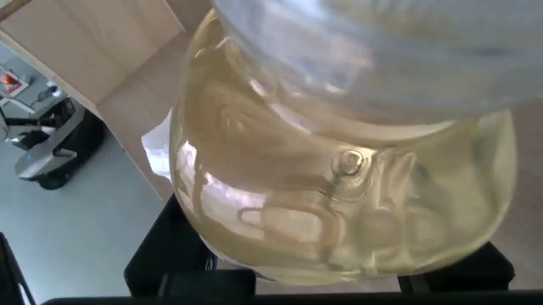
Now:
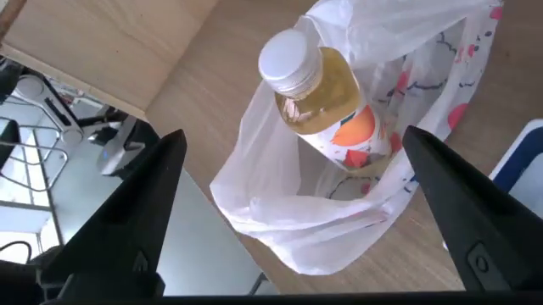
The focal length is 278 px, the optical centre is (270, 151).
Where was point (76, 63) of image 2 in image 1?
[51, 55]
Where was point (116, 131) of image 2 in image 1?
[47, 137]
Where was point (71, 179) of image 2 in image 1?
out of view
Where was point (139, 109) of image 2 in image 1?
[92, 102]
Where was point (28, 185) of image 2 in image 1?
out of view
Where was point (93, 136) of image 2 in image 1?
[19, 138]
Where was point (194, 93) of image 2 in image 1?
[143, 97]
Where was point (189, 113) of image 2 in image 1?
[135, 110]
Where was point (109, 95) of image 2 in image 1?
[70, 86]
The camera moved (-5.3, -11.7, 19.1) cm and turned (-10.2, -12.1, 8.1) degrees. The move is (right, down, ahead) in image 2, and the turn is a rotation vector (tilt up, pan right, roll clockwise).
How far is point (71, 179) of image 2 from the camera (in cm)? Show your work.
Same point in image 1: out of view, so can't triangulate
Depth ≈ 219.1 cm
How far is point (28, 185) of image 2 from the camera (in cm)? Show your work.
Same point in image 1: out of view, so can't triangulate
Depth ≈ 225.8 cm
